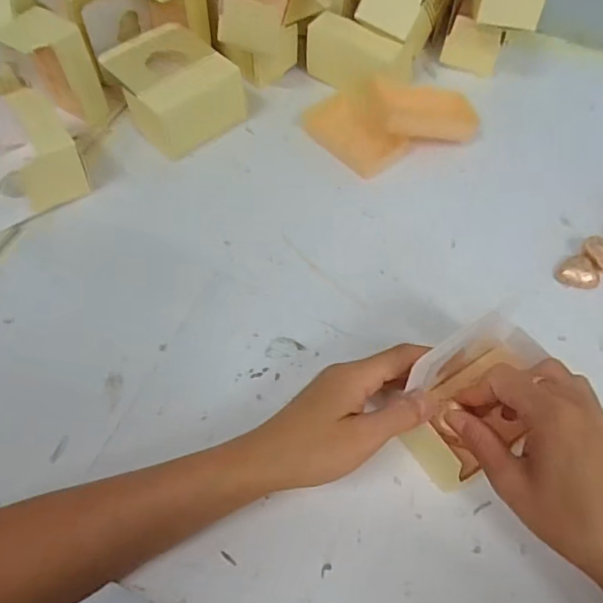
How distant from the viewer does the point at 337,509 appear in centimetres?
35.4

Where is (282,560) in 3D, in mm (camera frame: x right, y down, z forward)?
(-12, 167, 340)

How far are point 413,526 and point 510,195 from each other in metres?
0.319

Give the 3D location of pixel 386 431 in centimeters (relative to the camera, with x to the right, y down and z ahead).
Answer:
(4.9, 7.5, 30.3)

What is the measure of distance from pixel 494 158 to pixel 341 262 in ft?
0.675

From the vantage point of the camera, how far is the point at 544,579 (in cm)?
32.9

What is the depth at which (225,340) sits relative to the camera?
1.397ft

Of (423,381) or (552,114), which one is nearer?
(423,381)

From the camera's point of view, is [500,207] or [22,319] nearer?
[22,319]

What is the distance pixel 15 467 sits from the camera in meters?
0.370

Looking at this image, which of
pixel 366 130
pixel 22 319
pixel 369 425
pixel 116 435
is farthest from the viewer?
pixel 366 130

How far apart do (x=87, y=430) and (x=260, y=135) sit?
33.3 cm

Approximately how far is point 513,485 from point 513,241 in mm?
251

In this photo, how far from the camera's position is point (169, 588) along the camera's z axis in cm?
32.6

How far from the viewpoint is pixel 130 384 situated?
0.404 metres

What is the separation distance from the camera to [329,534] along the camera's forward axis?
34.6cm

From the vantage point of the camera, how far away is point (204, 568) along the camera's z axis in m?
0.336

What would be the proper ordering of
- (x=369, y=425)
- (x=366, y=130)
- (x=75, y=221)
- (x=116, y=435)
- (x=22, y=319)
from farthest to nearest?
(x=366, y=130), (x=75, y=221), (x=22, y=319), (x=116, y=435), (x=369, y=425)

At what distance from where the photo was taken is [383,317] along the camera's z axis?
0.432m

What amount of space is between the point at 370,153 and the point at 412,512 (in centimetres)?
33.6

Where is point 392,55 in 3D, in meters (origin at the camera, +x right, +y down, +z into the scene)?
(0.091, -0.248, 0.532)

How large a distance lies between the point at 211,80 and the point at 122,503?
383 millimetres

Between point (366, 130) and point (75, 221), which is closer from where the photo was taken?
point (75, 221)
